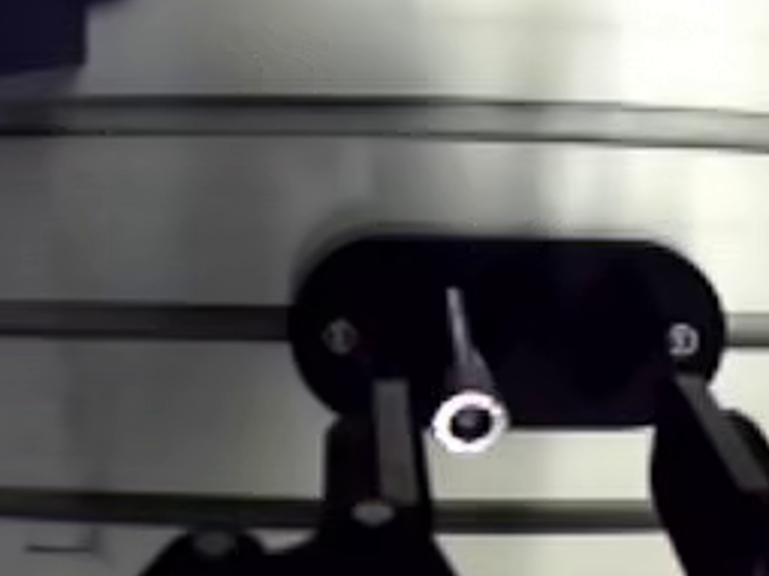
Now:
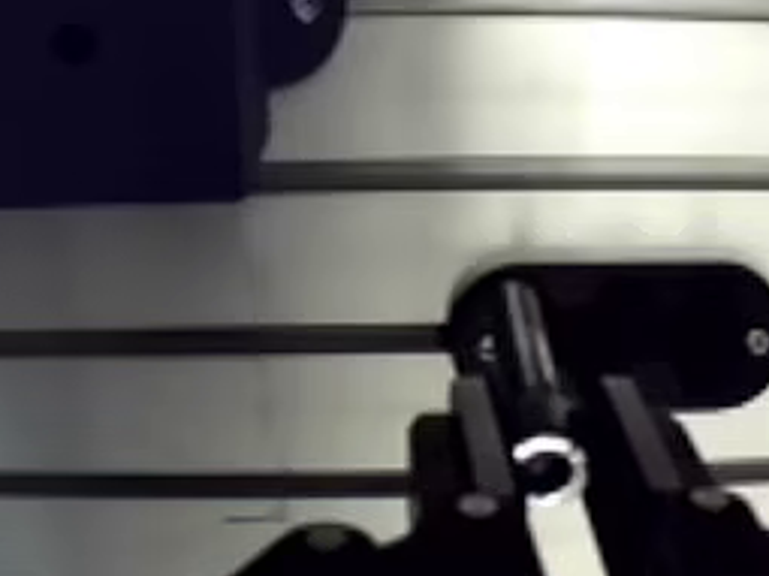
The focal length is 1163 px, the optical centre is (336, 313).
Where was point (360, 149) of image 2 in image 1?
[194, 82]
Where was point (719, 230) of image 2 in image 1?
[636, 200]
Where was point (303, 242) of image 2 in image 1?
[121, 197]
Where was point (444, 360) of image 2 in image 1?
[283, 351]
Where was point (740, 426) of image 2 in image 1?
hidden
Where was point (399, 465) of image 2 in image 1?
[228, 483]
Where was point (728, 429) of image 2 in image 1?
hidden
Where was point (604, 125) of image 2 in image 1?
[490, 59]
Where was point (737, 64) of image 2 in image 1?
out of view
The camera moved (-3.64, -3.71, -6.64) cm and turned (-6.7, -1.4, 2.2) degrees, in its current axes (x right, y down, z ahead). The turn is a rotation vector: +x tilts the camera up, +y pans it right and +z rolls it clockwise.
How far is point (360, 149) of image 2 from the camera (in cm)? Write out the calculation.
Same point in image 1: (194, 82)
Lens distortion: small
Corrected for the turn = (194, 82) rotated by (6.7, 1.4, -2.2) degrees = (207, -57)
Shift in y = -57 - 149 = -206 px
Pixels from centre = -57 - 313 = -370 px
Depth = (focal length · move down - pixels from centre · move ahead) / shift = (1163 · (-3.71) - (-370) · (-6.64)) / (-206) = (-4314.73 - 2456.8) / (-206) = -6771.53 / (-206) = 32.9 cm
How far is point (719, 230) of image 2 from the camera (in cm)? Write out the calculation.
Same point in image 1: (636, 200)
Lens distortion: too large to triangulate
Estimated depth ≈ 33.0 cm
